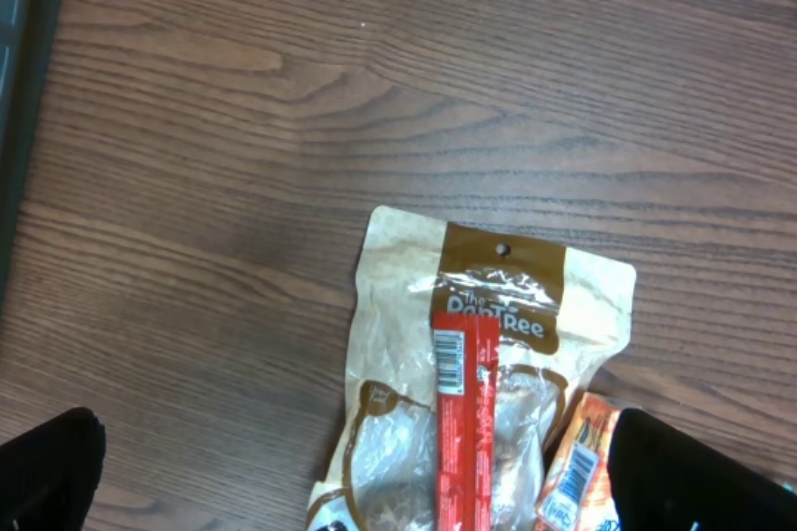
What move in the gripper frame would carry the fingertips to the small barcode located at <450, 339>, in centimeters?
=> 5.4 centimeters right, then 7.1 centimeters down, then 13.6 centimeters forward.
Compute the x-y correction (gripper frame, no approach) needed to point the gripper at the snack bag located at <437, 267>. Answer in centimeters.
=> 5.0 centimeters right, then 4.5 centimeters down.
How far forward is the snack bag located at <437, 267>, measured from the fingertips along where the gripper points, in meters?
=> 0.167 meters.
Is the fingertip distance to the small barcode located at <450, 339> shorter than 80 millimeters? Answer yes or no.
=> No.
